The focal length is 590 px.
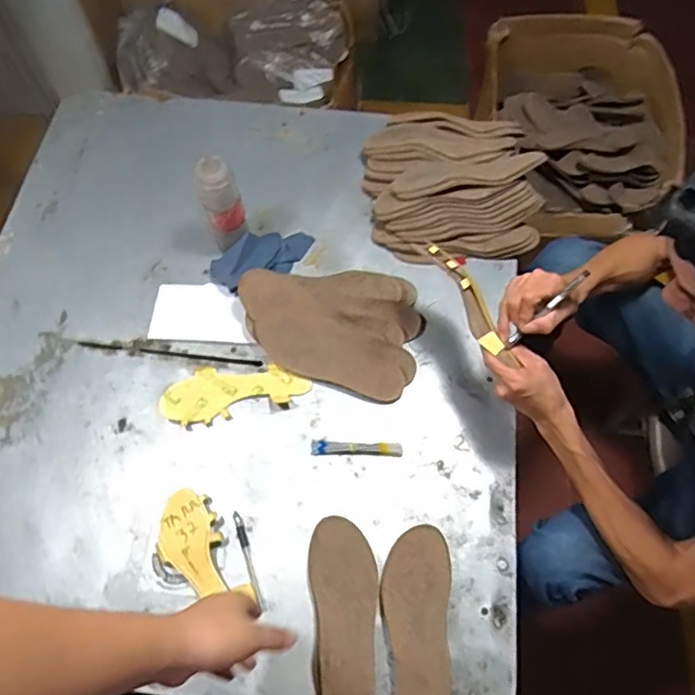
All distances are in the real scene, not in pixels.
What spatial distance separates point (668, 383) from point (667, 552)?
356 millimetres

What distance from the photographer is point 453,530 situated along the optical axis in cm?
81.5

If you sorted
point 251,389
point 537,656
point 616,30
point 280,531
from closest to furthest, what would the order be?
point 280,531 < point 251,389 < point 537,656 < point 616,30

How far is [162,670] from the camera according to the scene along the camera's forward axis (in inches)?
20.16

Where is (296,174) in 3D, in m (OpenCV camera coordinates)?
(-0.095, -0.322, 1.097)

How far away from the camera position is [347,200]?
106.8 centimetres

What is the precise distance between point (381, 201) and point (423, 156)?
0.367 ft

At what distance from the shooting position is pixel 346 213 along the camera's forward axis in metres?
1.055

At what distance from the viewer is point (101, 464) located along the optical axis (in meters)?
0.862

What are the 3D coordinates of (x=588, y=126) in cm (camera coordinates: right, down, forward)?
(55.2, -50.6, 135.1)

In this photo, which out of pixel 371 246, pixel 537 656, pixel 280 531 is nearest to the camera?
pixel 280 531

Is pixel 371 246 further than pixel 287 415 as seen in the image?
Yes

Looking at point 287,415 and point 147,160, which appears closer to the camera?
point 287,415

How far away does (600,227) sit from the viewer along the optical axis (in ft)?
4.149

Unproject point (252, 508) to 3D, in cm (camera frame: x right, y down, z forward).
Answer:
(-13.4, 22.7, 83.1)

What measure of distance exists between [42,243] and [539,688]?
125.9 cm

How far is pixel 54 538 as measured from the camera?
0.823m

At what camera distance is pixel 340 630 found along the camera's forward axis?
0.743 m

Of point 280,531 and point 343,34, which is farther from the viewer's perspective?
point 343,34

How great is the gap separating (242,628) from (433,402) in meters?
0.442

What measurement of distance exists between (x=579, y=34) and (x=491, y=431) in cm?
114.0

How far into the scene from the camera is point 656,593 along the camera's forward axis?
0.713 metres

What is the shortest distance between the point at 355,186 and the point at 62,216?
0.532 meters
